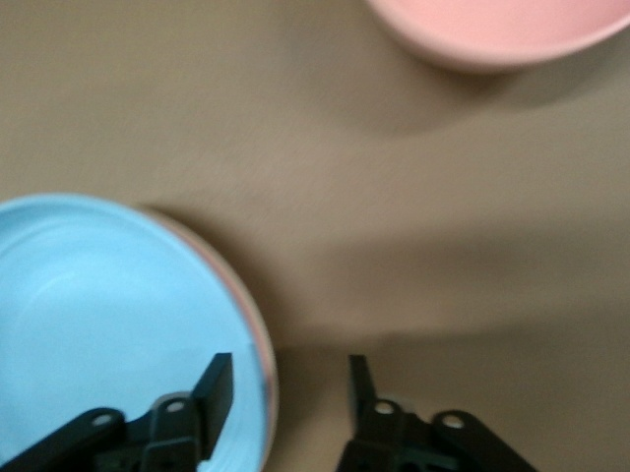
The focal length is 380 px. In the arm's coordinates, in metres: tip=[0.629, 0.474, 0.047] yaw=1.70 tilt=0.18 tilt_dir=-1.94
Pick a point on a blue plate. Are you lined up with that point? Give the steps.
Blue plate: pixel (116, 317)
Spot straight below the gripper: (311, 341)
Error right in the picture ≈ -0.113 m
Error up in the picture ≈ 0.014 m
Picture right, in the arm's axes = (cos(yaw), sin(yaw)) = (cos(1.70), sin(1.70)) = (-0.129, 0.992)
Picture up, in the arm's axes = (-sin(yaw), cos(yaw)) = (-0.992, -0.129)
Move = error right × picture right + error up × picture up = -0.113 × (-0.129, 0.992) + 0.014 × (-0.992, -0.129) = (0.001, -0.114) m
Target = tip + move = (0.629, 0.474) + (0.001, -0.114) = (0.630, 0.360) m
Distance to move = √(0.001² + (-0.114)²) = 0.114 m
Lined up (within 0.02 m)? 0.114 ≥ 0.02, so no
